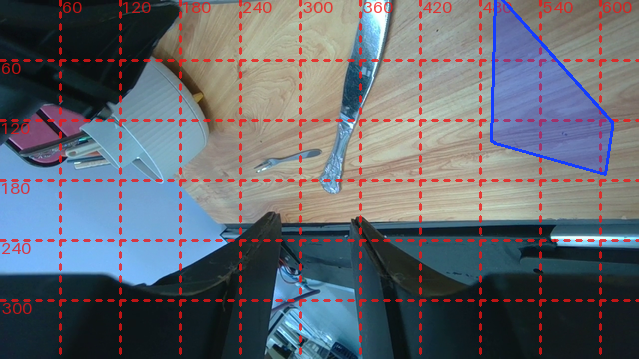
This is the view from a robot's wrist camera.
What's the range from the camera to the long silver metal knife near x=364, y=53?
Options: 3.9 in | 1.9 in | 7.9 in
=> 7.9 in
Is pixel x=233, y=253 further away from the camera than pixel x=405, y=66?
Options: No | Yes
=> No
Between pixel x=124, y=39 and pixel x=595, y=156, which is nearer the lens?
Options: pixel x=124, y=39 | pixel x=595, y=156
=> pixel x=595, y=156
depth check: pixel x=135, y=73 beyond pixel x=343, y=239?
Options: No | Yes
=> No
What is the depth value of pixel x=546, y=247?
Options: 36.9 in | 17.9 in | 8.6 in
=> 8.6 in
